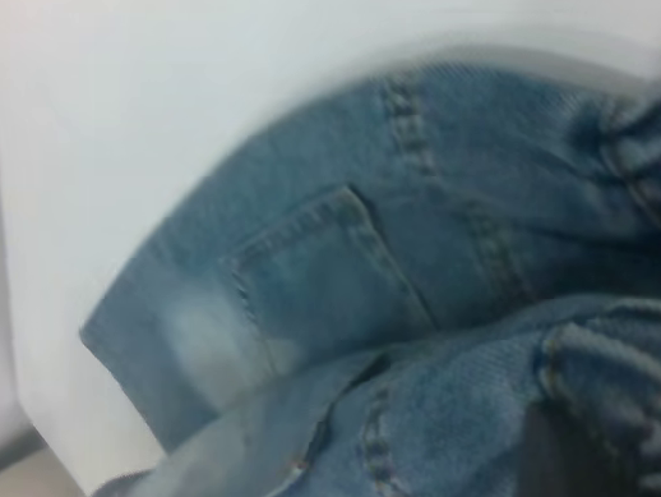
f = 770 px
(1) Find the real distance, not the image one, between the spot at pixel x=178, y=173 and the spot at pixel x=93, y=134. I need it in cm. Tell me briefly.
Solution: I'd say 7.6 cm.
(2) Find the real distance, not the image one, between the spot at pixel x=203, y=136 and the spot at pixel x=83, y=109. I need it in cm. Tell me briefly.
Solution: I'd say 10.7 cm.
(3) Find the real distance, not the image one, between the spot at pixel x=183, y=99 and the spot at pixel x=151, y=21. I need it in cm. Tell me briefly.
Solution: I'd say 3.3 cm.
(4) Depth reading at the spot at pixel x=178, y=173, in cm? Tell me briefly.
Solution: Approximately 35.4 cm.
